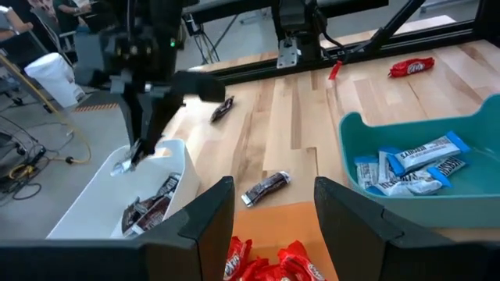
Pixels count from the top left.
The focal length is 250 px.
Q: The red-wrapped candy located at (294, 258) — how far ahead of the fingertips along the approach axis in cm? Number only.
A: 11.1
Q: gripper pushed 7.6 centimetres where it points... still short of the orange tray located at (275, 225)? Return a boolean.
A: True
Q: Which side would I find the red-wrapped candy located at (294, 258) on relative to my fingers, left or right?
A: right
Q: How far up or down in the gripper frame must the TCP shift to be aligned with the red-wrapped candy located at (294, 258) in cm? Number only. Count down as positive.
A: 15.0
